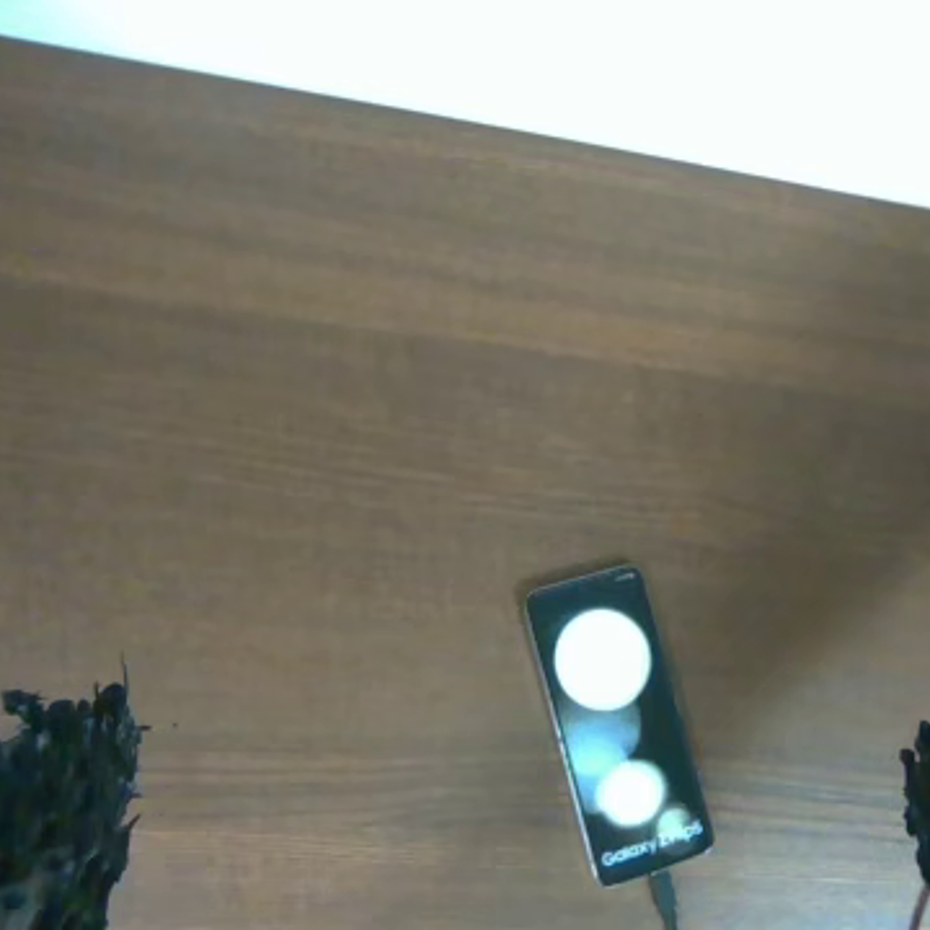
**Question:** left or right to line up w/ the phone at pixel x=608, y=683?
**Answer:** Right, as far as I can tell.

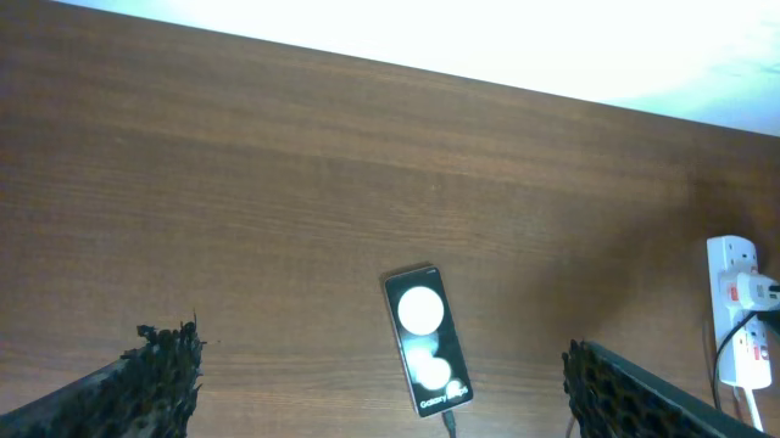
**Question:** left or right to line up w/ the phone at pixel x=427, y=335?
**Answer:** Right, as far as I can tell.

